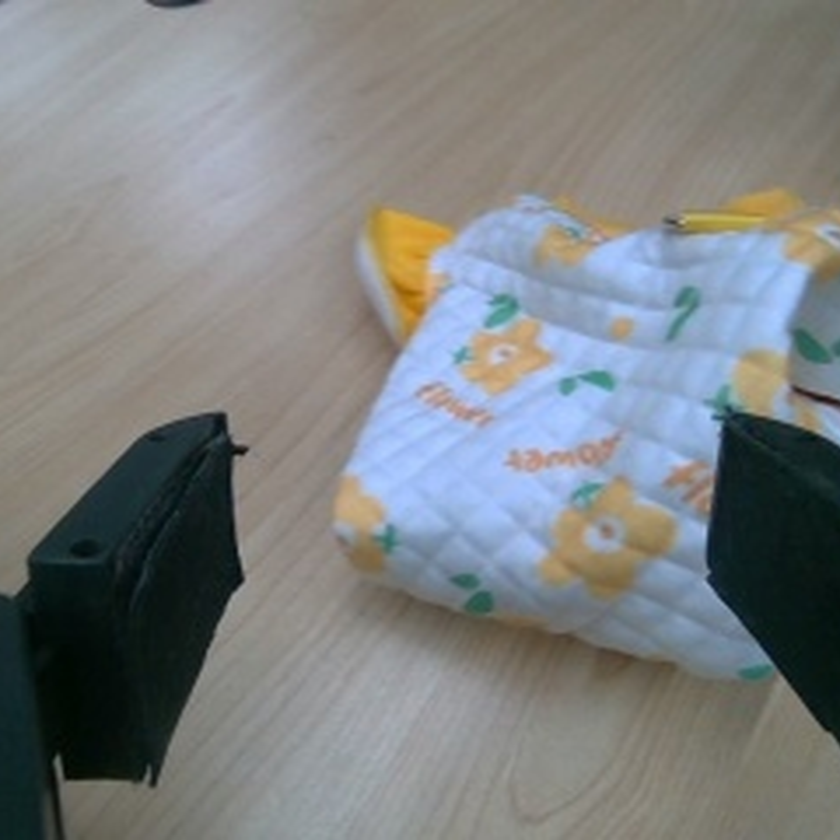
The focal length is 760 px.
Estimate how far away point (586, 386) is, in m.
0.199
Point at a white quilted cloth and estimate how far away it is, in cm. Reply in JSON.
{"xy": [523, 509], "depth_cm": 18.6}
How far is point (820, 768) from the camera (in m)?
0.189
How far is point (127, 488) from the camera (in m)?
0.080
